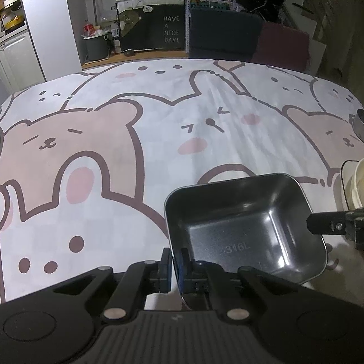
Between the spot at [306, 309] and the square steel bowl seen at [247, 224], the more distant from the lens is the square steel bowl seen at [247, 224].
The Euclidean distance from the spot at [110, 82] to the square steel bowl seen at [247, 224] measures 17.3 inches.
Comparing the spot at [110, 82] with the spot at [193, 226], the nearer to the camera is the spot at [193, 226].
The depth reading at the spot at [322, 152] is 13.3 inches.
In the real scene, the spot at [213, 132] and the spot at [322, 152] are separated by 8.6 inches, point to point.
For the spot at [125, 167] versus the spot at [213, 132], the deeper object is the spot at [213, 132].
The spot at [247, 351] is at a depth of 1.5 inches.
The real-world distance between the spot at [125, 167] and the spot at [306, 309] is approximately 11.0 inches.
